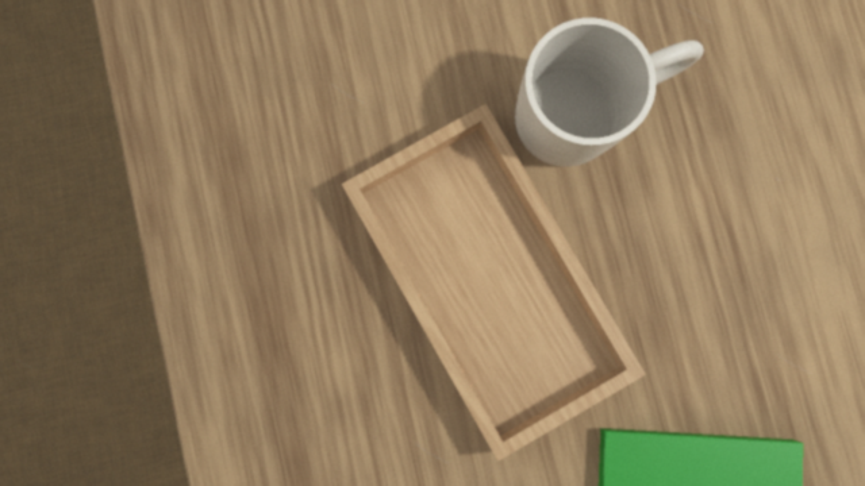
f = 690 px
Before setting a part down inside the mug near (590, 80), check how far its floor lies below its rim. 2.6 inches
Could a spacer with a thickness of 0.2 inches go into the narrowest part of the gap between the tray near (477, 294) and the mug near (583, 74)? yes
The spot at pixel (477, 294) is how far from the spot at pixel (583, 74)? 6.1 inches
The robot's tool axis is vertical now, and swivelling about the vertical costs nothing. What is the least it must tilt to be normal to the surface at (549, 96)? 0 degrees
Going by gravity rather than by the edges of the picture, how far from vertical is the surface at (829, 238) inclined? 90 degrees
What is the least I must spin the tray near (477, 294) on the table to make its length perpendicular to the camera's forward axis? 60 degrees
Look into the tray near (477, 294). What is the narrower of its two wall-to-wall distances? 3.3 inches
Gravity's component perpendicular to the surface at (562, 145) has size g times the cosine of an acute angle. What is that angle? 90 degrees
